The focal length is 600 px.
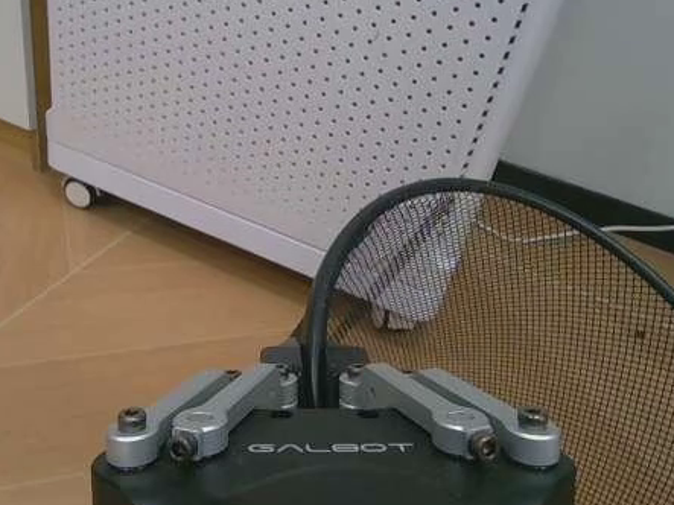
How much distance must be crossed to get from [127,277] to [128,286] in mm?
17

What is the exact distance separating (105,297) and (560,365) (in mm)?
575

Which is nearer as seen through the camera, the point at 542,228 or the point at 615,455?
the point at 615,455

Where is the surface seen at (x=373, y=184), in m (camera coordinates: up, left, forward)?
(0.072, -0.038, 0.639)

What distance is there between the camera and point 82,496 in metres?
0.503

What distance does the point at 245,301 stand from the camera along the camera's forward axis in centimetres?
75.6

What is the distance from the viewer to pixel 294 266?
725 mm

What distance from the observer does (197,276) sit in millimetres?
773

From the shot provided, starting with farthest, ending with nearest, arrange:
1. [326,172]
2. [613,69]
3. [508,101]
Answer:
1. [613,69]
2. [326,172]
3. [508,101]

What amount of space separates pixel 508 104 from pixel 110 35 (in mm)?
446

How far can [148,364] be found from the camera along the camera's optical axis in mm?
637

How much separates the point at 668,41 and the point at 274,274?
27.84 inches

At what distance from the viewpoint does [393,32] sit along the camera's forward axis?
1.809 feet

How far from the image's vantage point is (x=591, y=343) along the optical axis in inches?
33.39

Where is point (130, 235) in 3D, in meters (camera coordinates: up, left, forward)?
(0.024, 0.288, 0.812)

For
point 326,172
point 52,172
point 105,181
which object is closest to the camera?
point 326,172

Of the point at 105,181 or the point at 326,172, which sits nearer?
the point at 326,172

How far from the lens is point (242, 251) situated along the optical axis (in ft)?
2.747

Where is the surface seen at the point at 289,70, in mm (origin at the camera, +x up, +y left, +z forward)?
(187, 48, 605)

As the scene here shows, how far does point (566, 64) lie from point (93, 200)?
2.598 feet

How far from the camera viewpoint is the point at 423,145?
59.7 cm

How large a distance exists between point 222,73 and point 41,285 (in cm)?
33.5
